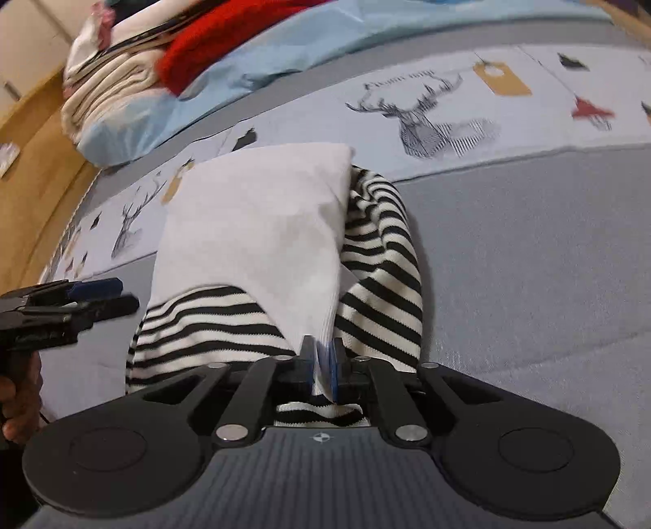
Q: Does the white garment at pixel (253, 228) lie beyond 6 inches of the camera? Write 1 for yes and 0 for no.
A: 1
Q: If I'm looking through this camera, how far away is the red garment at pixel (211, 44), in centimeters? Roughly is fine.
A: 62 centimeters
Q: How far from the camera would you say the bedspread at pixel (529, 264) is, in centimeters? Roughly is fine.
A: 20 centimeters
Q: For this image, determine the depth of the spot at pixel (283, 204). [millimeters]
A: 233 millimeters
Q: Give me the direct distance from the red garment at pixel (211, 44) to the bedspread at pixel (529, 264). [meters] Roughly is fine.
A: 0.88 meters
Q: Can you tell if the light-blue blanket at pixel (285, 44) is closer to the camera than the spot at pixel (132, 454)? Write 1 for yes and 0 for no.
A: 0
